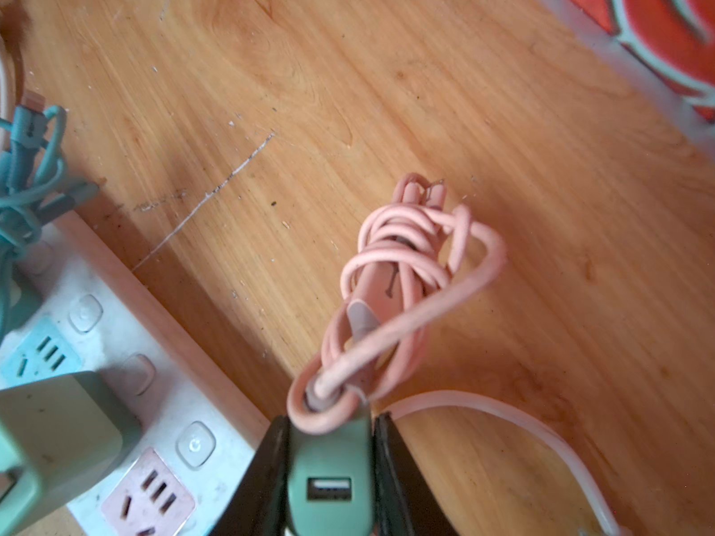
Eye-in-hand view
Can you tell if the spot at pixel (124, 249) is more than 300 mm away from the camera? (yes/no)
No
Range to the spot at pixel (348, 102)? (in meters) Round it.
0.19 m
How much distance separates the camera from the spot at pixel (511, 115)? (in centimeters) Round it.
19 cm
